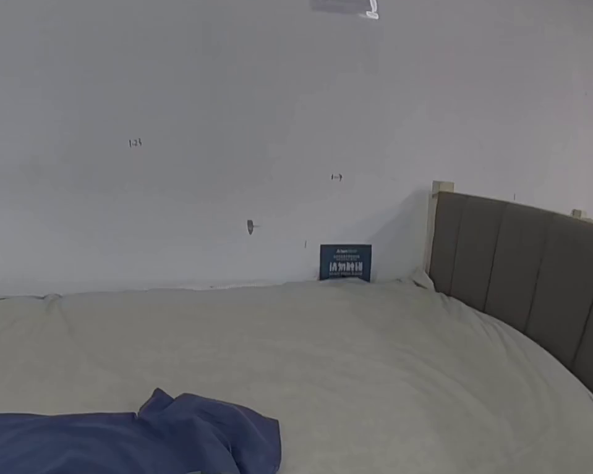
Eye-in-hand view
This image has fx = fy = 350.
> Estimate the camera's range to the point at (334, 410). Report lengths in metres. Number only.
0.457
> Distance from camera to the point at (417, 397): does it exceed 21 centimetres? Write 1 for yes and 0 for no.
1
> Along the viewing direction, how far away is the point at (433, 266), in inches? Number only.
41.9
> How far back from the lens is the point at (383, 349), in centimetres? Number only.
64.3
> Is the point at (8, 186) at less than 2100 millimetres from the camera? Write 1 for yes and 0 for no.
1
